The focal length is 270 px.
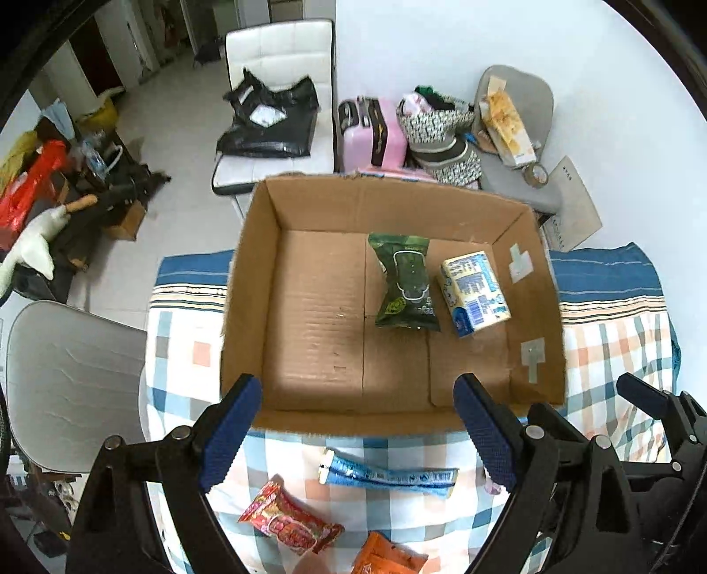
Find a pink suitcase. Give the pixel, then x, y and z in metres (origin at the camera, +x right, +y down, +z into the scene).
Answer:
(371,133), at (0.052, -0.559, 0.788)

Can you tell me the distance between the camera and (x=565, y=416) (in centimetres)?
29.7

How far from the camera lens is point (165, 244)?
114.9 cm

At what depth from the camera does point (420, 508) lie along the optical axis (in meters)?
0.258

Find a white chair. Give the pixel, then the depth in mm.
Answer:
(279, 84), 750 mm

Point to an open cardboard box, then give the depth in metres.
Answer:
(248, 283), 0.258 metres

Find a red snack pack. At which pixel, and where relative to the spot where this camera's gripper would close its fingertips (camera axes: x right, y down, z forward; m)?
(290,523), offset (-0.075, 0.220, 0.092)

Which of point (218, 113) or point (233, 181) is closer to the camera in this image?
point (233, 181)

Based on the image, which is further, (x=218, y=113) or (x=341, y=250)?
(x=218, y=113)

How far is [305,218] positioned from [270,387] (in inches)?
8.44

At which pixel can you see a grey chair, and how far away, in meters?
(535, 101), 0.705 meters

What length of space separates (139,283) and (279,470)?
1.344 meters

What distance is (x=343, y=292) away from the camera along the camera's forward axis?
13.34 inches

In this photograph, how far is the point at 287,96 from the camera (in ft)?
2.508

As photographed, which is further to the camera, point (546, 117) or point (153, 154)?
point (153, 154)

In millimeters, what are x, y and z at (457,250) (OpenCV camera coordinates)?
(146, -71, 369)

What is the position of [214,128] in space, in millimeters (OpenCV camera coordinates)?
(-1014, -1224, 1455)

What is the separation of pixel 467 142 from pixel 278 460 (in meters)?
1.100

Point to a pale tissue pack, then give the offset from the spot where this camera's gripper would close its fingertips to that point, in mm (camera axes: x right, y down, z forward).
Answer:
[475, 292], offset (140, -44, 167)

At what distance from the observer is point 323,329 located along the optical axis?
0.322 m

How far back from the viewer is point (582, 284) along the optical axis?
0.369m

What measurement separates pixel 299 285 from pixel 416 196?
0.586 feet

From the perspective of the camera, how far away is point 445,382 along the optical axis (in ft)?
1.013
